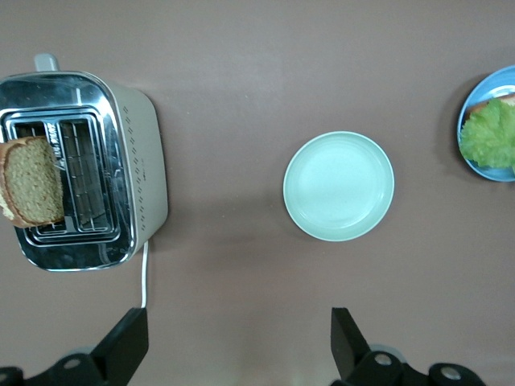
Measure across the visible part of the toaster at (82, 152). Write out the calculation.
True size ≈ 24.3 cm
Edge pixels: (69, 72), (101, 268)
Size in pixels = √((101 - 69)² + (268 - 72)²) = 199 px
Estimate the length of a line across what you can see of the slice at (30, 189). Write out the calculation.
True size ≈ 10.4 cm
Edge pixels: (27, 138), (33, 226)
Size in pixels = √((33 - 27)² + (226 - 138)²) = 88 px
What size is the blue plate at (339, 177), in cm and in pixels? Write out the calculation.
True size ≈ 19.9 cm
Edge pixels: (283, 186), (393, 186)
Size in pixels = 393 - 283 = 110 px
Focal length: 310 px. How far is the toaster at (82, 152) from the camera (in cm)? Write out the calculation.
Distance from the camera = focal length × true size / size in pixels = 310 × 24.3 / 199 = 37.9 cm
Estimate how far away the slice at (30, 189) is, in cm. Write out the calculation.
Distance from the camera = focal length × true size / size in pixels = 310 × 10.4 / 88 = 36.6 cm
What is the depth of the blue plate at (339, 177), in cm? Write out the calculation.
Distance from the camera = focal length × true size / size in pixels = 310 × 19.9 / 110 = 56.1 cm
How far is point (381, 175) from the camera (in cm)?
56.3
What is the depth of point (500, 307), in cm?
63.5
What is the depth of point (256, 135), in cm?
55.4
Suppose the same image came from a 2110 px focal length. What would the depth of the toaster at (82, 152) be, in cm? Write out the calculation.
Distance from the camera = focal length × true size / size in pixels = 2110 × 24.3 / 199 = 257.7 cm
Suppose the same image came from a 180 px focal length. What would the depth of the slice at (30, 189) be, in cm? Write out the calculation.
Distance from the camera = focal length × true size / size in pixels = 180 × 10.4 / 88 = 21.3 cm
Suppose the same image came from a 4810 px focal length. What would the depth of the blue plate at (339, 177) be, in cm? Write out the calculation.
Distance from the camera = focal length × true size / size in pixels = 4810 × 19.9 / 110 = 870.2 cm
